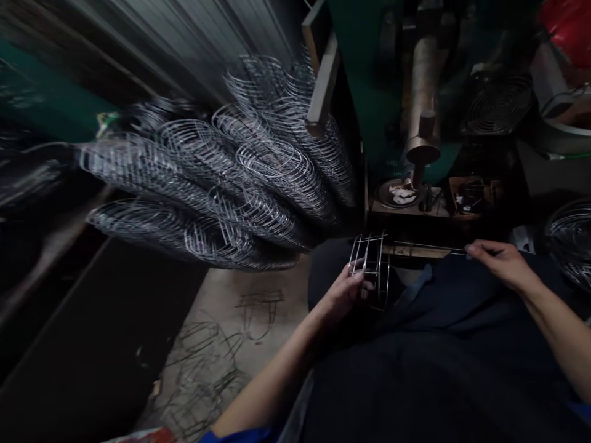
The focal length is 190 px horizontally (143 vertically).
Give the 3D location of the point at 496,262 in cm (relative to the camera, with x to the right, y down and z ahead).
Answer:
(29.6, 8.7, 20.8)

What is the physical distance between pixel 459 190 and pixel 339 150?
0.571m

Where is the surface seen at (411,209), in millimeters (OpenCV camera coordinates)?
(494, -70, 749)

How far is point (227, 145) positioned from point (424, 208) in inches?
29.63

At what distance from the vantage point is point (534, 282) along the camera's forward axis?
0.176 m

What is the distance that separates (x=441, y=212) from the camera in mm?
660

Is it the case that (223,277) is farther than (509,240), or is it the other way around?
(223,277)

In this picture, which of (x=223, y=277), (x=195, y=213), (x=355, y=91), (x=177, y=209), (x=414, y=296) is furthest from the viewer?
(x=223, y=277)

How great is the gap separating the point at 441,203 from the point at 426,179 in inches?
6.38

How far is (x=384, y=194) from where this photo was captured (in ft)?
2.449

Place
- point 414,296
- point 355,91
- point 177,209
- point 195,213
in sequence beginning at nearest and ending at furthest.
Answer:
1. point 414,296
2. point 355,91
3. point 177,209
4. point 195,213

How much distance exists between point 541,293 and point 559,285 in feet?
1.210

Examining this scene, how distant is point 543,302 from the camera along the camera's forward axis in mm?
167

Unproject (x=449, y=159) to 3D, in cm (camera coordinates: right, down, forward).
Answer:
(55.6, -32.0, 57.9)

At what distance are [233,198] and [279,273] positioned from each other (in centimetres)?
60.6

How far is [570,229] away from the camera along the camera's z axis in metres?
0.277

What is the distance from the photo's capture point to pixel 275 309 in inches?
42.47

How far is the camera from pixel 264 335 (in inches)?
40.56

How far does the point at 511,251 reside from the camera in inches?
7.98

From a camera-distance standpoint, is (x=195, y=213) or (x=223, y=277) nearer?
(x=195, y=213)

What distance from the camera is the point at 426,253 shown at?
0.699m

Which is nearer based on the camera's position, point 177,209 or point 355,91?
point 355,91

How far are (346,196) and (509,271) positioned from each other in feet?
2.498
